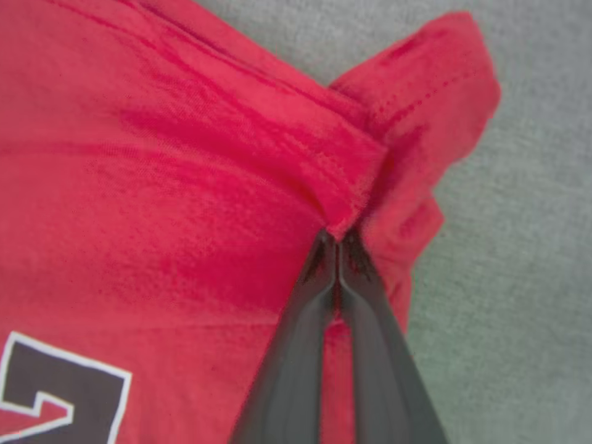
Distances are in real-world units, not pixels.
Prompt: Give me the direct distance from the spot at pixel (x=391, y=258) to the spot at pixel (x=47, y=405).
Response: About 0.131 m

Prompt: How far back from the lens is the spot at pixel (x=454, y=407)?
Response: About 0.106 m

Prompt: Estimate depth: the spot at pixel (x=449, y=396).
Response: About 0.105 m

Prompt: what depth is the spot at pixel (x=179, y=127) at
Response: About 0.098 m

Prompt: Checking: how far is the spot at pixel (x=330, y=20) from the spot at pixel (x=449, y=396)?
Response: About 0.139 m

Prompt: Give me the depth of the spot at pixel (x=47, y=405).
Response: About 0.112 m

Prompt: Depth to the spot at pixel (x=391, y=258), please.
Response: About 0.096 m

